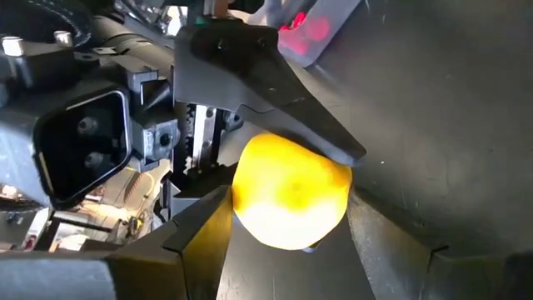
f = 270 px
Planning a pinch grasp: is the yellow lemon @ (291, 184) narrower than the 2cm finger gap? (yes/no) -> No.
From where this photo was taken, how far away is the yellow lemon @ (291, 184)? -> That's 9.6cm.
